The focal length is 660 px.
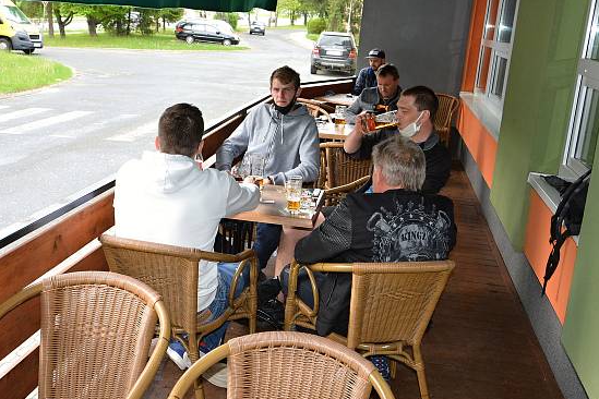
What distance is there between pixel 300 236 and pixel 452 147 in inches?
221

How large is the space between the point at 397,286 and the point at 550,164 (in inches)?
74.5

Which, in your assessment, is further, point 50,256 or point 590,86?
point 590,86

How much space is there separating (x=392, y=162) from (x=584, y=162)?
177cm

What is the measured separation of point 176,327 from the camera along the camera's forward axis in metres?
2.67

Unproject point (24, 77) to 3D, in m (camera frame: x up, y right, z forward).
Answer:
(3.29, -7.44, 17.41)

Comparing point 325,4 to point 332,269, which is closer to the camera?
point 332,269

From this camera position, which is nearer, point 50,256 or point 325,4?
point 50,256

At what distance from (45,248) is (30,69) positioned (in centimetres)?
1745

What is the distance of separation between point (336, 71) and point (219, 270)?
15.1 m

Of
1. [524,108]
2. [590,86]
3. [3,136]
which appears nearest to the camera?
[590,86]

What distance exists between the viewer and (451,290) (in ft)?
14.4

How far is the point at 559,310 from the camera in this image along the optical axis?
3.31 meters

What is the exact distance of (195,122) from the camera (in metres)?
2.73

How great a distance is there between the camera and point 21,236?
8.27 ft

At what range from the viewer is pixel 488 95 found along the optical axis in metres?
7.53

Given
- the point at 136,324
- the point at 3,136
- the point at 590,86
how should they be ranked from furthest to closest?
1. the point at 3,136
2. the point at 590,86
3. the point at 136,324

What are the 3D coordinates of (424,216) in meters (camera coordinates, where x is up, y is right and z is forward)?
(-0.07, 0.50, 2.63)

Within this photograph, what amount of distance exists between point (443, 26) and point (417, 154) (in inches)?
276

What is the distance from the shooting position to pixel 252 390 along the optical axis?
173 centimetres

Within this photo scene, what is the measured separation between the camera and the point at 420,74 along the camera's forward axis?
367 inches

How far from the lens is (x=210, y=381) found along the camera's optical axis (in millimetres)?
3050

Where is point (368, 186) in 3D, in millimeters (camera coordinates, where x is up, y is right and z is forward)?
(75, 402, 3867)
